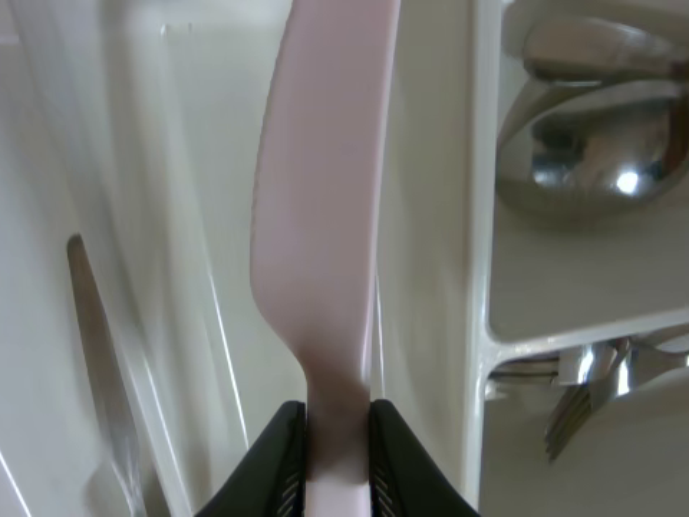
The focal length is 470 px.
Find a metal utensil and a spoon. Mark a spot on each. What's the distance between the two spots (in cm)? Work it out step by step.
Metal utensil: pixel (105, 381), depth ≈ 15.5 cm
Spoon: pixel (603, 150), depth ≈ 14.7 cm
Difference in the image plane ≈ 17.9 cm
Depth difference = 15.5 - 14.7 = 0.8 cm
Total distance = sqrt(difference in the image plane^2 + depth difference^2) = sqrt(17.9^2 + 0.8^2) = 17.9 cm
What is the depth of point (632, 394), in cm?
19.8
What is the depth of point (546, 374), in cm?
17.9
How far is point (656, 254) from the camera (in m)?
0.149
